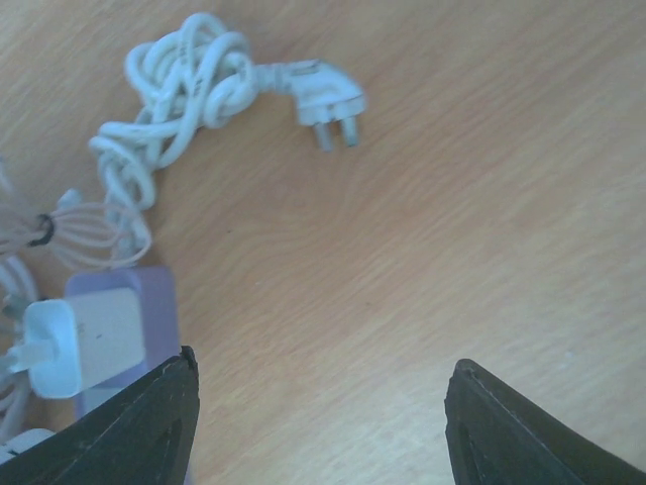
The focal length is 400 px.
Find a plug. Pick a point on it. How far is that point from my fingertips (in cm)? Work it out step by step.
Where the fingertips would meet: pixel (322, 380), depth ≈ 9.5 cm
Plug: pixel (328, 96), depth ≈ 18.9 cm
Ahead = object depth - fingertip depth = 18.9 - 9.5 = 9.4 cm
Right of the fingertips ≈ 0.3 cm
Down from the fingertips ≈ -10.2 cm
Distance = sqrt(ahead^2 + right^2 + down^2) = sqrt(9.4^2 + 0.3^2 + (-10.2)^2) = 13.9 cm
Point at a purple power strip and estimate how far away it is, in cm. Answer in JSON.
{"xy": [153, 282], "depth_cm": 22.1}
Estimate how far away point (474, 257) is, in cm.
20.1
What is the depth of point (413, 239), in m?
0.208
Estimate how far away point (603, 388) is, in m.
0.188
